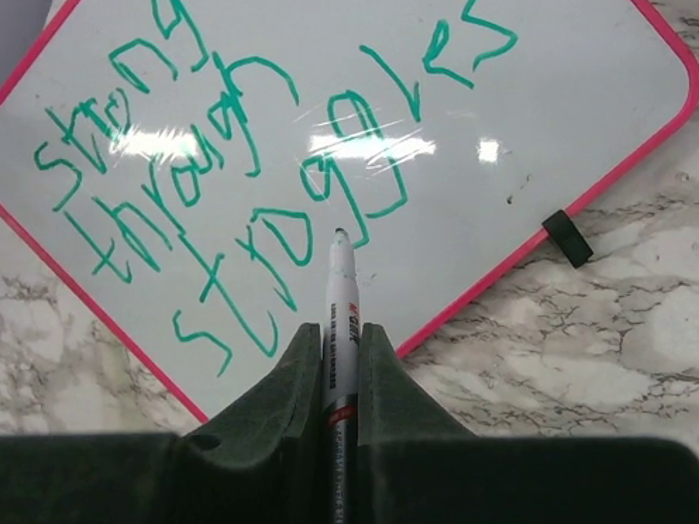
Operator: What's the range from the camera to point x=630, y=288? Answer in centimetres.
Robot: approximately 30 centimetres
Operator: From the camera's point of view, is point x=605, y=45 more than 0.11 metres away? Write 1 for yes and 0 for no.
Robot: 1
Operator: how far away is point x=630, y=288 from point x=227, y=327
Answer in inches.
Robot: approximately 9 inches
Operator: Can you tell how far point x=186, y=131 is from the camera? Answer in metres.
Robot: approximately 0.32 metres
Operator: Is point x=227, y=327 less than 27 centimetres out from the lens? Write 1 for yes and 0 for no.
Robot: 0
